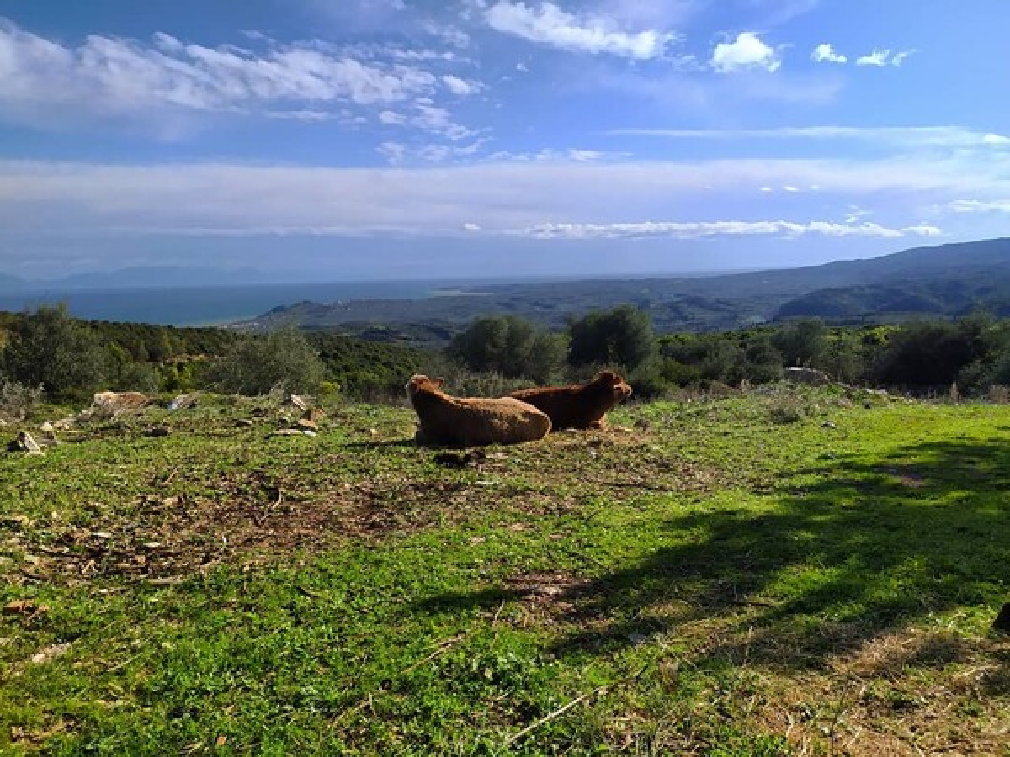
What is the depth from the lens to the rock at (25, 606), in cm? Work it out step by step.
Opposite edges: (3, 606), (49, 607)
Physical size across the view ≈ 32.7 cm
Apparent size = √((49 - 3)² + (607 - 606)²) = 46 px
Focal length ≈ 680 px
Depth = focal length × physical size / apparent size = 680 × 32.7 / 46 = 483.4 cm
